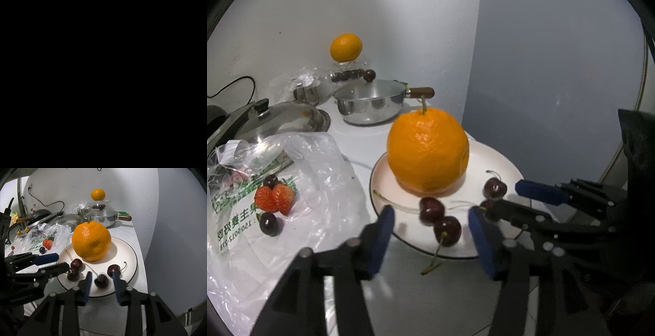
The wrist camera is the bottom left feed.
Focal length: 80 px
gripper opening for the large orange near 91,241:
9 cm
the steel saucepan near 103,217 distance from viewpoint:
32 cm
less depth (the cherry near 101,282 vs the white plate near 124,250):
the cherry
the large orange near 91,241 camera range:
15 cm
